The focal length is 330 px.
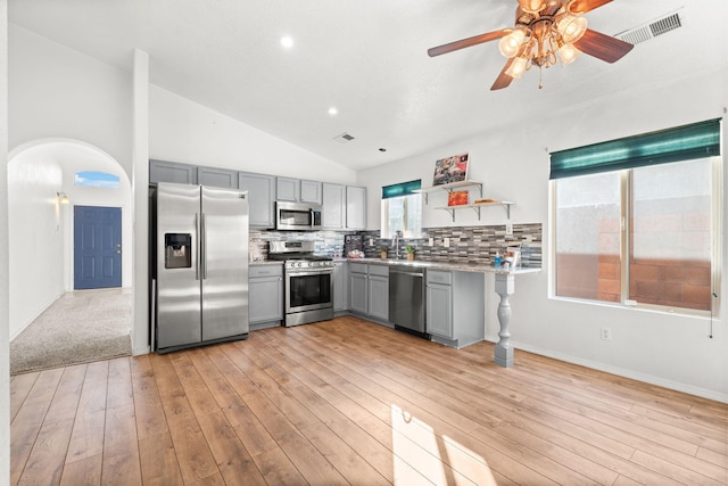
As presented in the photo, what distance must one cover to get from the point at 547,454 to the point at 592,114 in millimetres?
2988

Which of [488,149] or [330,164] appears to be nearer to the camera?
[488,149]

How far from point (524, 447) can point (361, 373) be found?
147 cm

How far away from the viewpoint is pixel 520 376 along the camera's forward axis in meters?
3.02

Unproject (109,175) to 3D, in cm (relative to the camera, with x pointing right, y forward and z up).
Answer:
(-618, 812, 163)

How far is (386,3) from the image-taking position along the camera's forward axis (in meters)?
2.43

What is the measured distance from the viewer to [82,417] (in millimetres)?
2348

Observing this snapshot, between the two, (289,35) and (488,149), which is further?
(488,149)

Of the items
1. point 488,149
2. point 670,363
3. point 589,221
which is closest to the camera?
point 670,363

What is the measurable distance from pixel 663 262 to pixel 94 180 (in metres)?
10.5

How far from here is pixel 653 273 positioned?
2971mm

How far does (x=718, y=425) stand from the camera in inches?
87.5

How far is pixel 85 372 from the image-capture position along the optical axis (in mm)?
3111

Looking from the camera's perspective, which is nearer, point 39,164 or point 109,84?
point 109,84

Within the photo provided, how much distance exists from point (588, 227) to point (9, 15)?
6.31 metres

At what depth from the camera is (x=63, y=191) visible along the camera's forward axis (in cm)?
750

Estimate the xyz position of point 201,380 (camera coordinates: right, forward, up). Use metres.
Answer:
(-1.43, 2.94, -1.21)

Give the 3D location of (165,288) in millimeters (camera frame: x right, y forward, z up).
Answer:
(-2173, 3660, -498)

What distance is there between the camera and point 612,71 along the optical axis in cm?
274

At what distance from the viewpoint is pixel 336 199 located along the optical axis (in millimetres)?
5562

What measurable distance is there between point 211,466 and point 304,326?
2902mm

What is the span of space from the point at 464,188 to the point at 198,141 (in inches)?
146

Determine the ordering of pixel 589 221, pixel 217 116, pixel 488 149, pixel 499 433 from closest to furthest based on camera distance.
pixel 499 433
pixel 589 221
pixel 488 149
pixel 217 116
